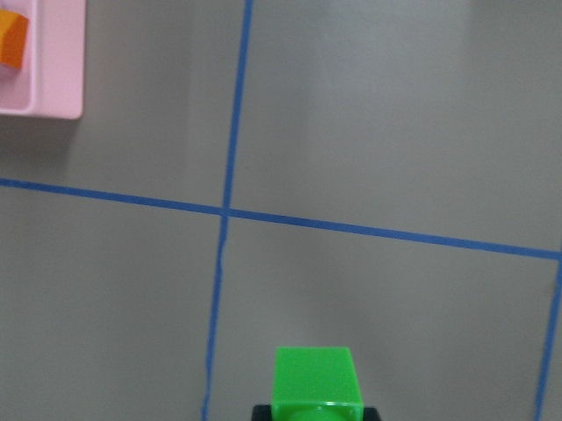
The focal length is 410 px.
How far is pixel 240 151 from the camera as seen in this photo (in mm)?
498

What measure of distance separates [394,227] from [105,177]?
1.199ft

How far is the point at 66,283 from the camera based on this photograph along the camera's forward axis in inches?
20.92

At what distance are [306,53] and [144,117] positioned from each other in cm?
21.4

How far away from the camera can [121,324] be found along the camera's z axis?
52.7 cm

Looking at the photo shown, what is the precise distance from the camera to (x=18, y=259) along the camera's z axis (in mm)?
535

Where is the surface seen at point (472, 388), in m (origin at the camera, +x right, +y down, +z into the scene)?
(0.231, 0.218, 0.490)

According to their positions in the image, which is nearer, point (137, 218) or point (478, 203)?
point (478, 203)

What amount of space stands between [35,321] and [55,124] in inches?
10.32

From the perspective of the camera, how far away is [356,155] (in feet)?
1.591

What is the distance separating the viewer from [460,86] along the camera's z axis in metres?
0.469

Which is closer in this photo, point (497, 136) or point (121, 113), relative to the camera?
point (497, 136)

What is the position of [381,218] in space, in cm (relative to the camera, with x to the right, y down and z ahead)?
(11.9, 1.2, 48.7)

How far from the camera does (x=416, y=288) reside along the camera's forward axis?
48.8 centimetres

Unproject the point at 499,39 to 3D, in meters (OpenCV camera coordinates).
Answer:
(0.247, -0.194, 0.461)

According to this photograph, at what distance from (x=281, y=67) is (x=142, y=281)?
0.319 meters

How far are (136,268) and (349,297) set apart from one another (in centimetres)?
27.1

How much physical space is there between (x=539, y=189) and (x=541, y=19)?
191 mm

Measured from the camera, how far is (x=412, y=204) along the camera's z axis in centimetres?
48.2

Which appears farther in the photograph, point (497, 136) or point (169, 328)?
point (169, 328)

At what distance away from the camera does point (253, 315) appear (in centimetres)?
51.0
